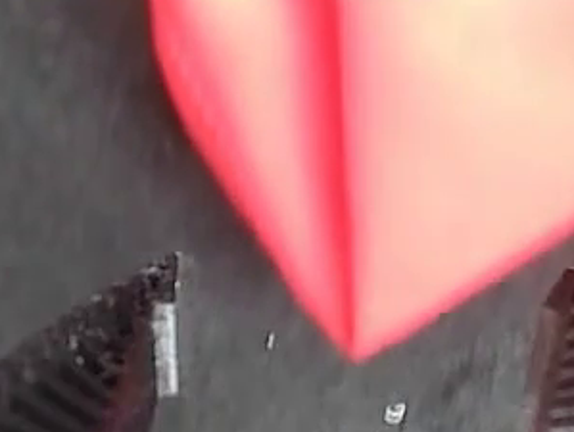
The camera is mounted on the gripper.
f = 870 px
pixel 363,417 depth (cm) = 17.4
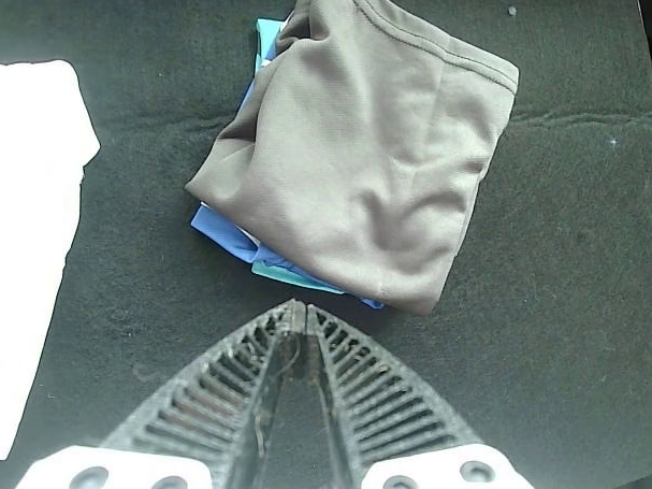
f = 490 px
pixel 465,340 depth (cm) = 37.1
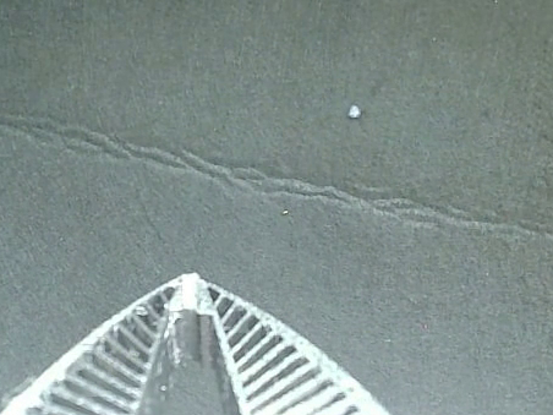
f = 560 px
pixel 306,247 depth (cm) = 35.3
